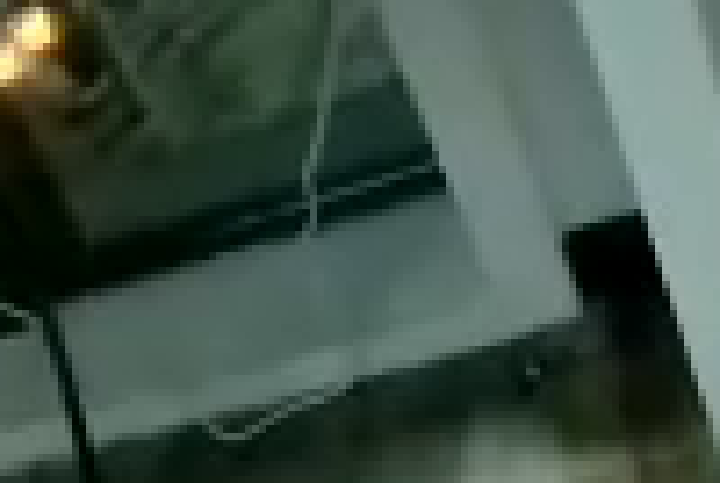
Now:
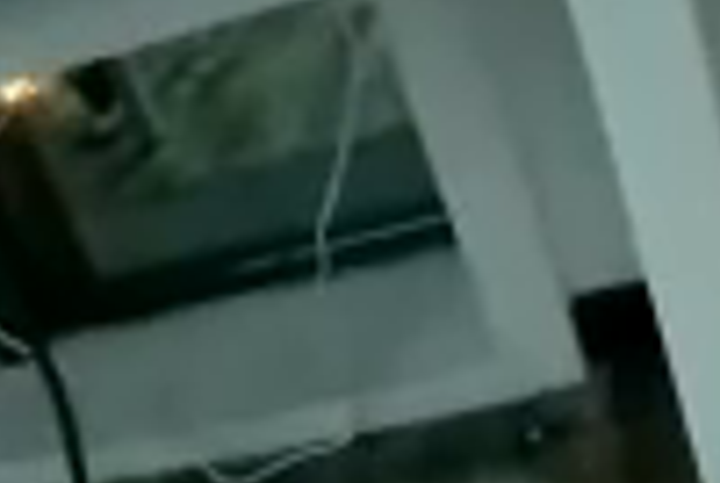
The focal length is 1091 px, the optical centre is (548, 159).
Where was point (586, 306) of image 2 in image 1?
[580, 242]
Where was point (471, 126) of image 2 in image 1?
[456, 70]
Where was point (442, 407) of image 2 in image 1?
[439, 350]
